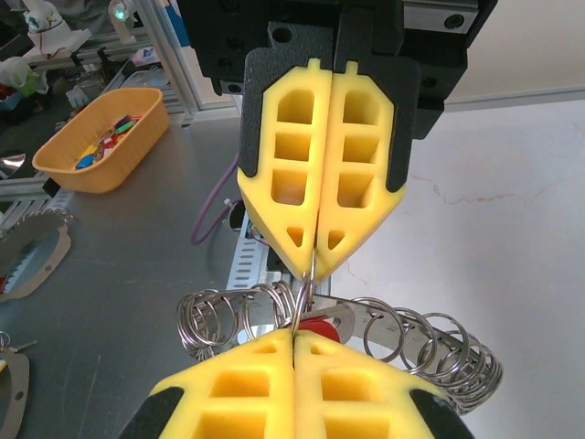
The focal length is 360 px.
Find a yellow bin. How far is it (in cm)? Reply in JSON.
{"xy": [58, 157], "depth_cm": 65.3}
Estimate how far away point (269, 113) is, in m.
0.106
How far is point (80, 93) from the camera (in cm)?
248.6
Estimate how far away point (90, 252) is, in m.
0.534
